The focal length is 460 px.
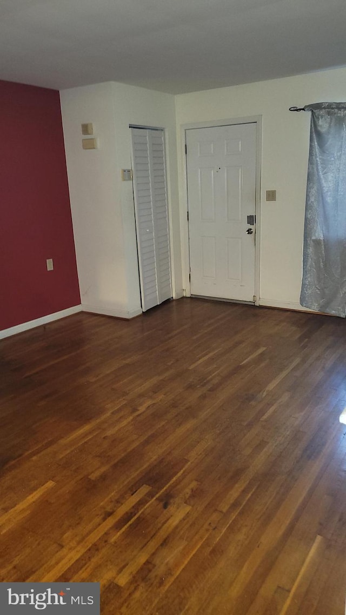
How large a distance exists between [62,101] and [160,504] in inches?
165

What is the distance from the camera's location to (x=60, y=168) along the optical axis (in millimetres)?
4945

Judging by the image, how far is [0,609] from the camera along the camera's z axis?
5.49ft

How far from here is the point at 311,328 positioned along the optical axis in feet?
14.6

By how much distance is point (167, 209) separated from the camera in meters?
5.37

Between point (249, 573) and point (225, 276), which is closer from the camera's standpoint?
point (249, 573)

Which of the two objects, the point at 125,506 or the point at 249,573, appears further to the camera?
the point at 125,506

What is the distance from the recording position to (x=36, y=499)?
2236 mm

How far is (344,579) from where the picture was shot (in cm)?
175

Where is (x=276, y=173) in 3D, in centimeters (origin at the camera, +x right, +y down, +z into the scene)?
(107, -139, 479)

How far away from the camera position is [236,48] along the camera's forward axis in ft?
11.3

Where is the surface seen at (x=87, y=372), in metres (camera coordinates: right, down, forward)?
(-0.68, 0.52, 3.70)

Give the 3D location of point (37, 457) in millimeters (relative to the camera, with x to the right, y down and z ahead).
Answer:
(-756, 837, 2582)

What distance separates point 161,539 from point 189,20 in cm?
286

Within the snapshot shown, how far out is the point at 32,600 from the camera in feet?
5.64

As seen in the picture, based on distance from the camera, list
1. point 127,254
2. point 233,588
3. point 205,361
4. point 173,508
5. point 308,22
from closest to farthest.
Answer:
point 233,588
point 173,508
point 308,22
point 205,361
point 127,254

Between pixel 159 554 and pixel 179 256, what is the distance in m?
4.10

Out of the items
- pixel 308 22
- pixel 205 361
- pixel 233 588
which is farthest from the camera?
pixel 205 361

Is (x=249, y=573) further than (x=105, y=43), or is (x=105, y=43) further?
(x=105, y=43)

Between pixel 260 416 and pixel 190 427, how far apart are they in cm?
45

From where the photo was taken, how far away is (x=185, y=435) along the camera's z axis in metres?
2.72

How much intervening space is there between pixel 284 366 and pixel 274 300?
163 centimetres

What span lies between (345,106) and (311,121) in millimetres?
342
